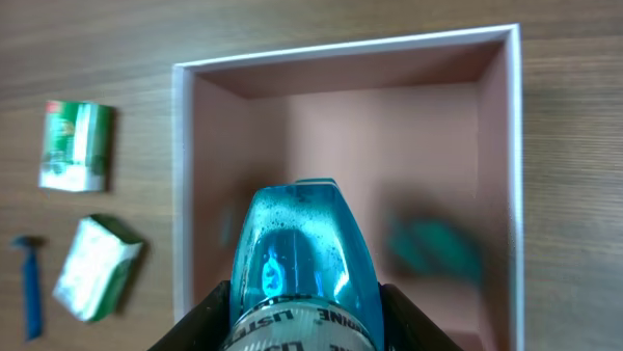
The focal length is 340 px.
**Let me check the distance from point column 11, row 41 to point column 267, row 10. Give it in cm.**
approx. 31.3cm

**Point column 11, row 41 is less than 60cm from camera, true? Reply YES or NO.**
YES

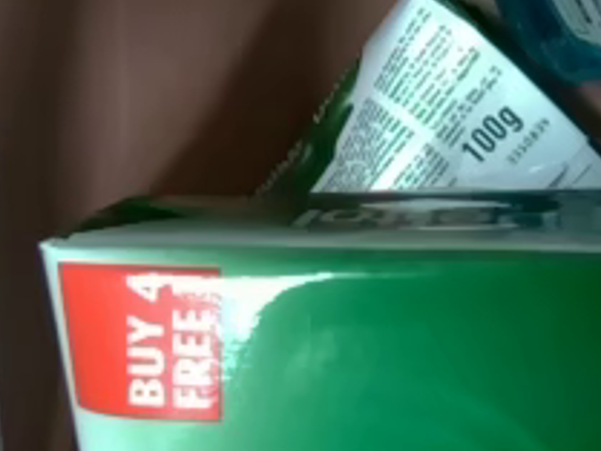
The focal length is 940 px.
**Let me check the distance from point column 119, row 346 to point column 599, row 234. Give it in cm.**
approx. 3.4cm

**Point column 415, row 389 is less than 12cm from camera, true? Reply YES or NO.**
YES

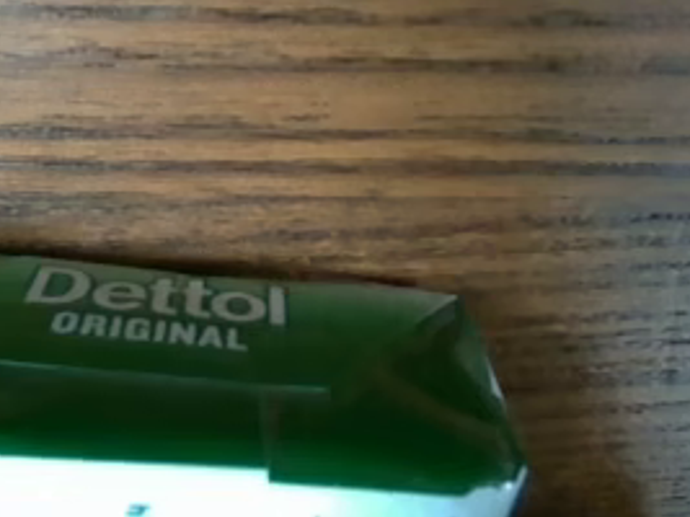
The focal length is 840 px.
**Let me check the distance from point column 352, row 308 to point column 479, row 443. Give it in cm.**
approx. 1.7cm

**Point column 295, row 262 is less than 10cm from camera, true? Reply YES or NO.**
YES

